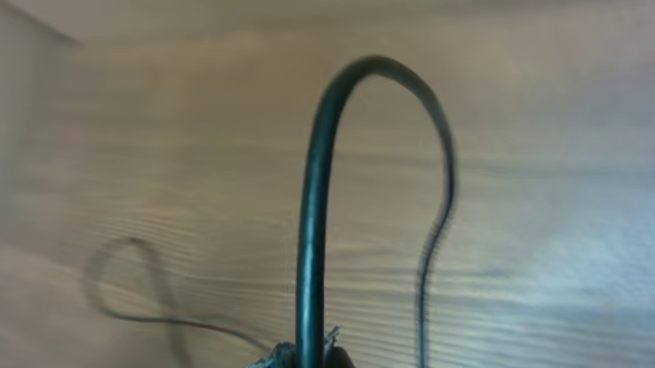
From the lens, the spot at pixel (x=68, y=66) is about 32.9 in away.
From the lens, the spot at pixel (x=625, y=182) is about 14.1 in away.
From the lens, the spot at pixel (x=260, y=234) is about 20.4 in away.
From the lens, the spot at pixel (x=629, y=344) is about 12.9 in away.
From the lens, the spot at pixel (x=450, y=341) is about 15.3 in away.
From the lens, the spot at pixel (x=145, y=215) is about 24.5 in away.
